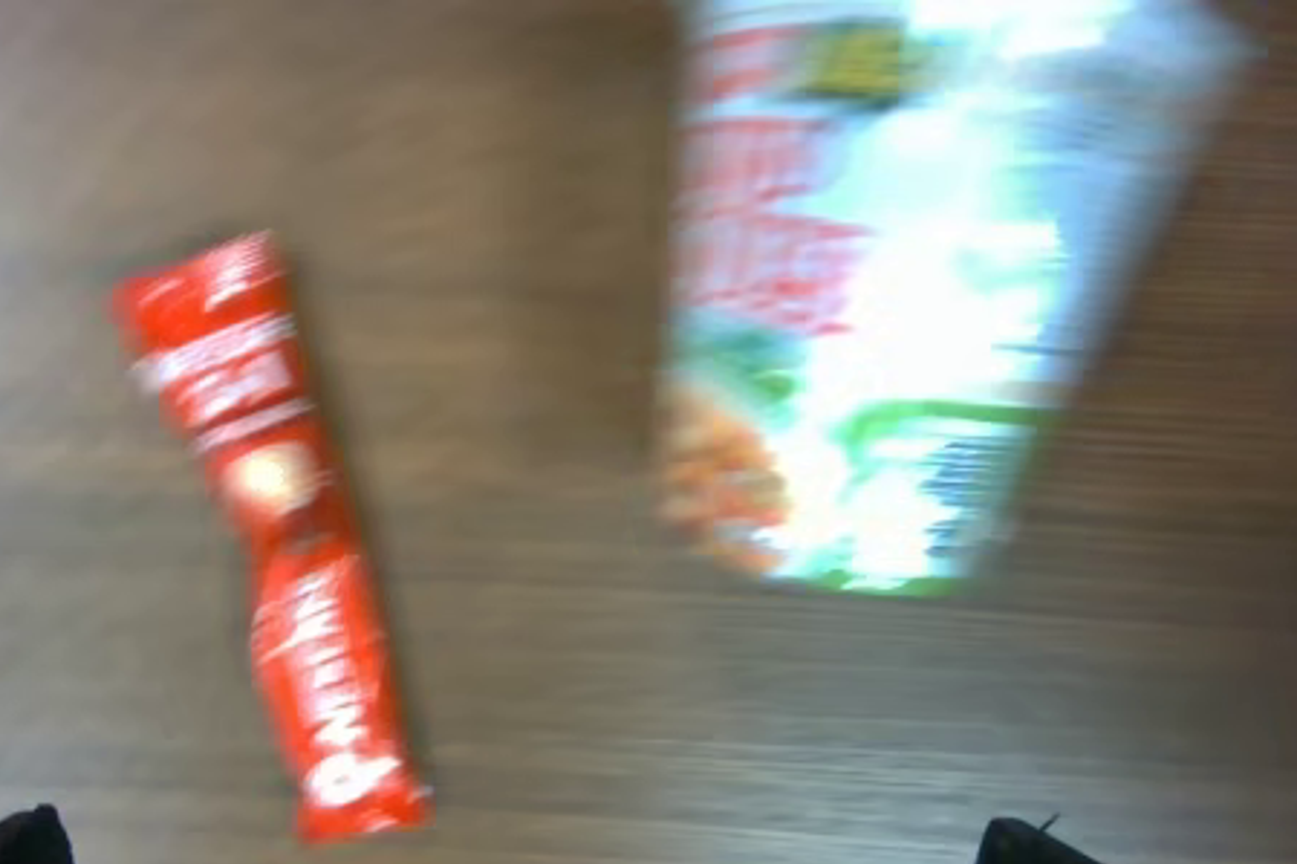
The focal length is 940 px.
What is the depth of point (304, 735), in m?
0.248
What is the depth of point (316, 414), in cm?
23.2
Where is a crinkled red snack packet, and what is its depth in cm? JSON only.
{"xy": [203, 313], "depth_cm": 22.1}
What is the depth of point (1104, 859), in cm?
28.7
